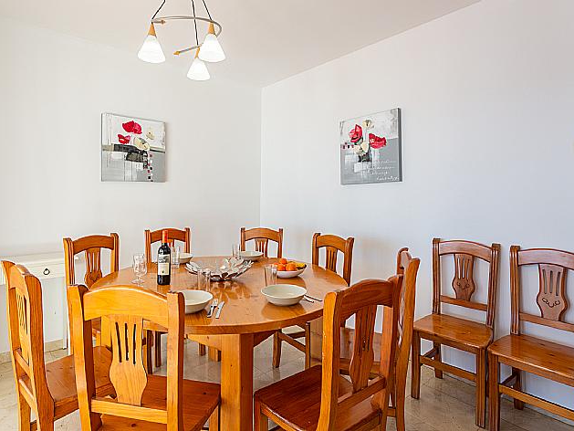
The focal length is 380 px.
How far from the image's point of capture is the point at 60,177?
3.10m

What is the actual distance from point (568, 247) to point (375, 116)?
165 cm

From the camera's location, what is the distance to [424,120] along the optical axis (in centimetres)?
289

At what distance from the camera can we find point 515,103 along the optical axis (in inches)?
95.2

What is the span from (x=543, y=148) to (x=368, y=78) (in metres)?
1.50

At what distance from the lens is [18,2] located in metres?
2.58

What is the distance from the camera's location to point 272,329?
1.46 metres

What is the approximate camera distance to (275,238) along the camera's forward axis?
3.27 metres

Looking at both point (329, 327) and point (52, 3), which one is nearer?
point (329, 327)

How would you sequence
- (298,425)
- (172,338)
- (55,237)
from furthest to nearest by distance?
(55,237), (298,425), (172,338)

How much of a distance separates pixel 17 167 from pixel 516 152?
352cm

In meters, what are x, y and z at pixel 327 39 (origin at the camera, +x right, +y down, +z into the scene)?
(0.33, -1.44, 3.14)

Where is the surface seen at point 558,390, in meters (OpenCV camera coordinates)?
(1.61, 1.04, 2.29)

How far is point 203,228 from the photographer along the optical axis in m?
3.99

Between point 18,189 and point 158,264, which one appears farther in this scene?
point 18,189

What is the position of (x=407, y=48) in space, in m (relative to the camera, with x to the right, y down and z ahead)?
(0.94, -1.30, 2.99)

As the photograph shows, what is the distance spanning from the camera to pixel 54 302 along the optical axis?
3.15 meters

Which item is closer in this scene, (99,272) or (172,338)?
(172,338)

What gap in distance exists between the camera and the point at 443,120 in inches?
109

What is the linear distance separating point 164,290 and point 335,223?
2010 millimetres

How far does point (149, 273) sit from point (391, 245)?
1.87 m

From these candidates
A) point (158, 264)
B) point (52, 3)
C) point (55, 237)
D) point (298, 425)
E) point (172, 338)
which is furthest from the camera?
point (55, 237)

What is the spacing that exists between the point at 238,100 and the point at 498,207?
2880 mm
